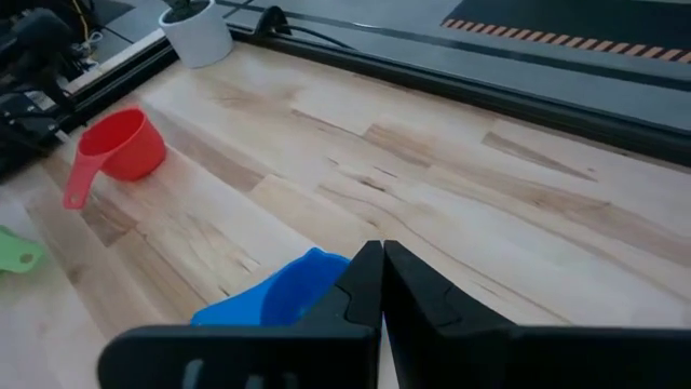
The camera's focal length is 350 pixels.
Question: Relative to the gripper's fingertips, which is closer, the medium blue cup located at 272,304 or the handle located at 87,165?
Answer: medium blue cup

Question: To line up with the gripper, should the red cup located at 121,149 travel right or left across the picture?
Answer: right

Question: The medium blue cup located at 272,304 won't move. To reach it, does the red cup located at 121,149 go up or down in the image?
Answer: down

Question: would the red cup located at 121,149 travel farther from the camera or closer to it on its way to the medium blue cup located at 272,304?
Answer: closer

